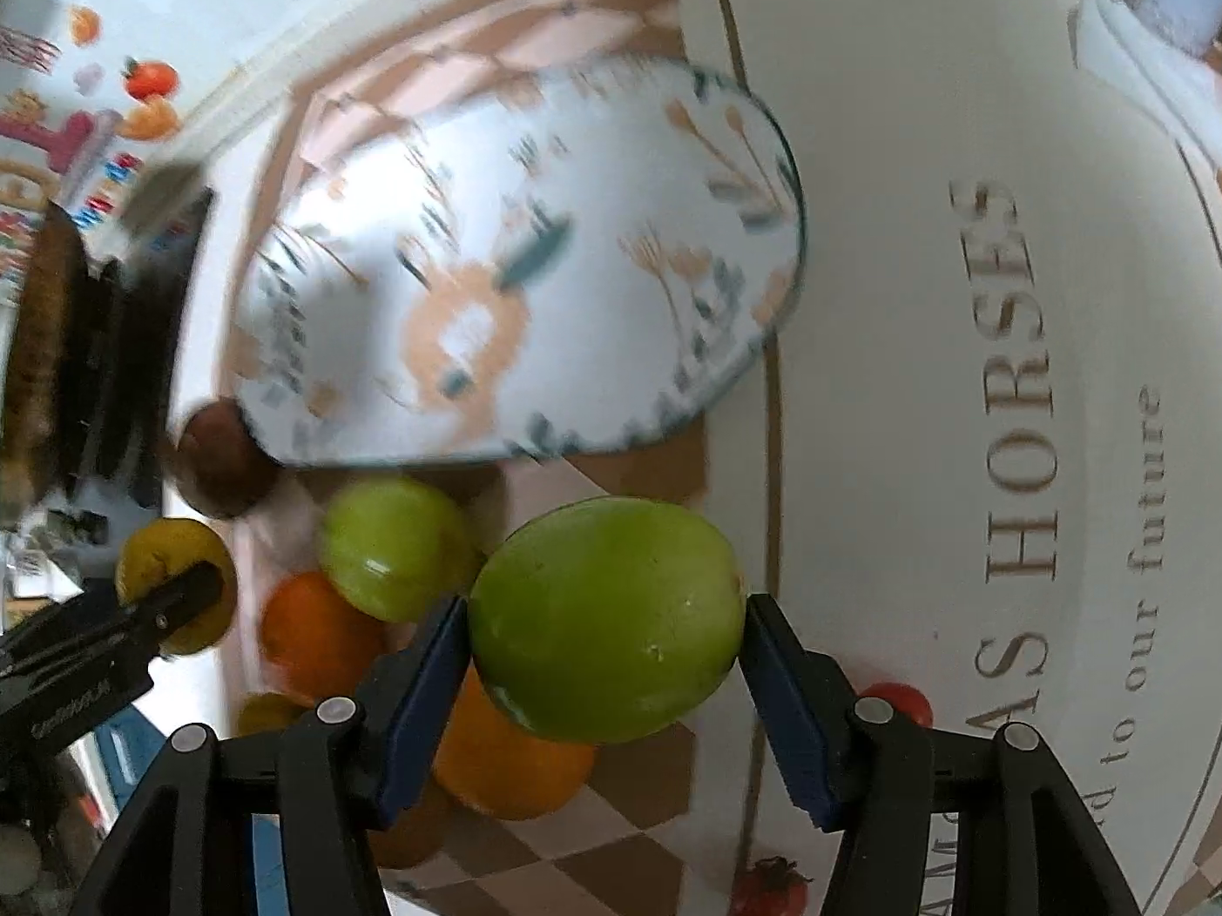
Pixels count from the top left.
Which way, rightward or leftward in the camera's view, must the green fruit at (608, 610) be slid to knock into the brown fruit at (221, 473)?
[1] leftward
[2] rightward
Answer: 1
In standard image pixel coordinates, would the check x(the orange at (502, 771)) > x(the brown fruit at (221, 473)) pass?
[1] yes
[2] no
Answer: 1
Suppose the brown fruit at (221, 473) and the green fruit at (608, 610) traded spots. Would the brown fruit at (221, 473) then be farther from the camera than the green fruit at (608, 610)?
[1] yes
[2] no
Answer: 2
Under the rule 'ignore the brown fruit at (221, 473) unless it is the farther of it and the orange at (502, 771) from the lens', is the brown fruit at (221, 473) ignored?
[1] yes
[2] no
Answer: 2
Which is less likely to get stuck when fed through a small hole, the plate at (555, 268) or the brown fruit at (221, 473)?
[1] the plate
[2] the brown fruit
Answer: 2
